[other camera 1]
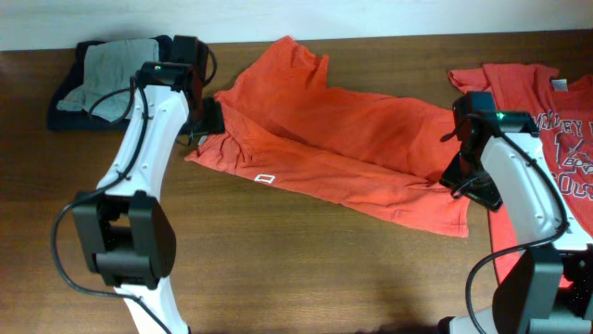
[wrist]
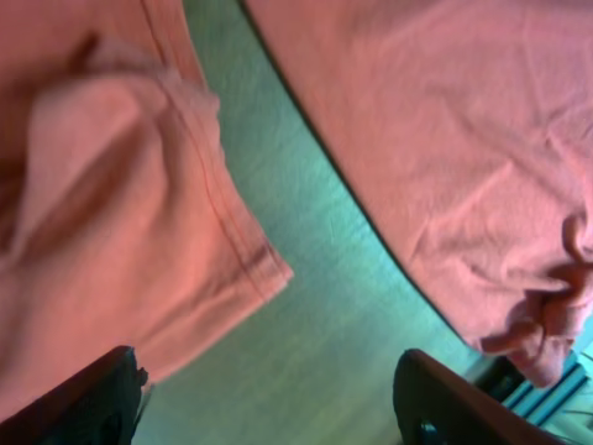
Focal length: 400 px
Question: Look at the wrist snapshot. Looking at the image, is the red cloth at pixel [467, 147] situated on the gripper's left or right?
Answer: Right

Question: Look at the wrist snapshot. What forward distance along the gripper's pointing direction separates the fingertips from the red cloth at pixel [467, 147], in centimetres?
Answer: About 15.9 centimetres

